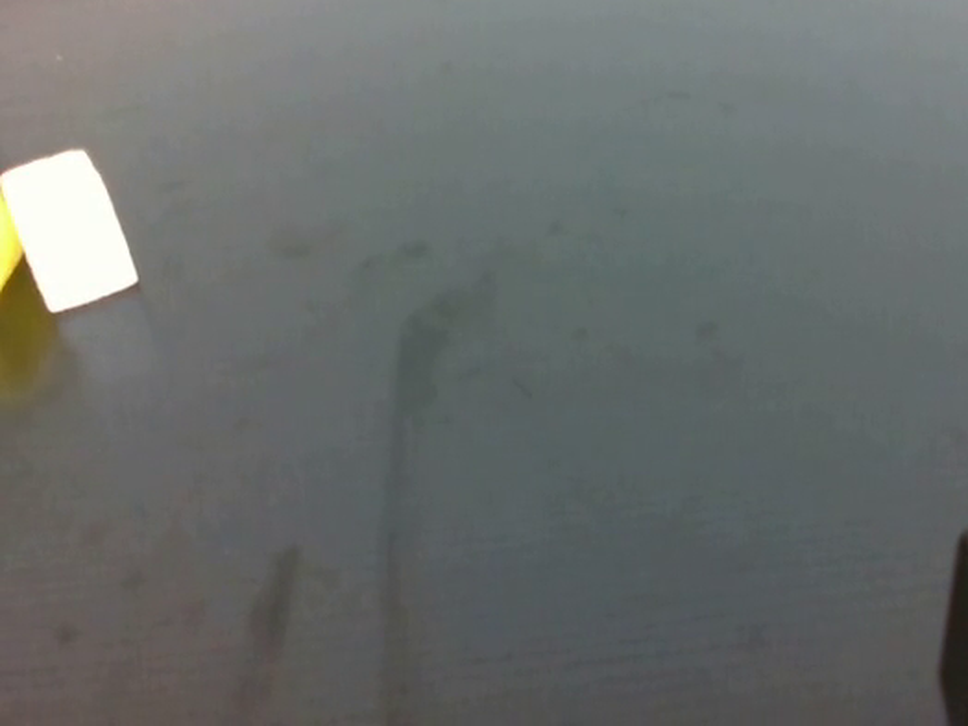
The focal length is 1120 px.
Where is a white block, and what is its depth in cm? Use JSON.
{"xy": [71, 229], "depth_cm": 35.4}
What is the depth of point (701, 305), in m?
0.362
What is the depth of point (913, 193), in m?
0.408
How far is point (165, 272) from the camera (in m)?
0.374
